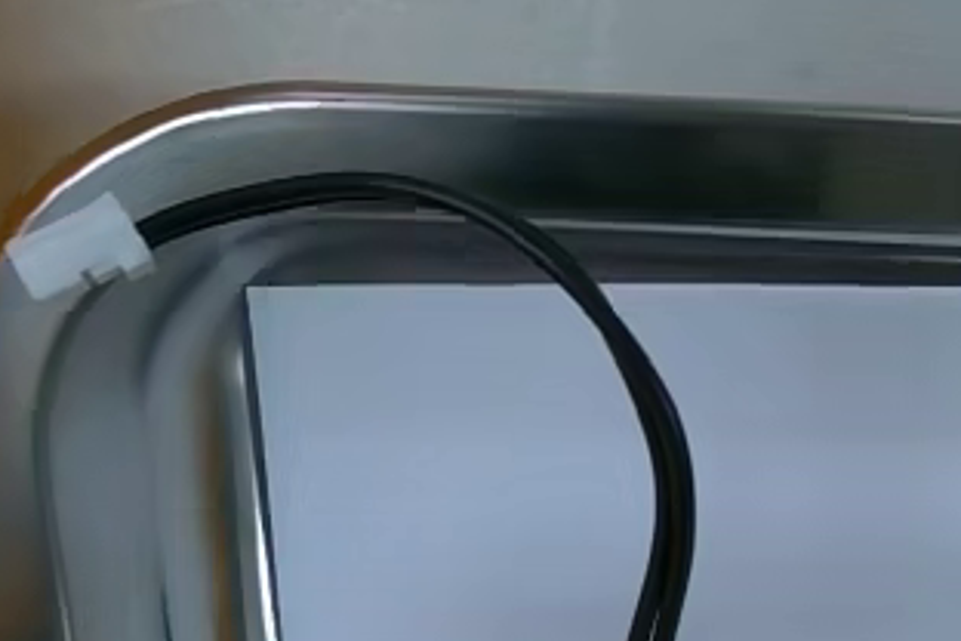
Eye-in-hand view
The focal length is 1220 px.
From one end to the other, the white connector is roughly 1.2cm.
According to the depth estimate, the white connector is 11.6cm from the camera.
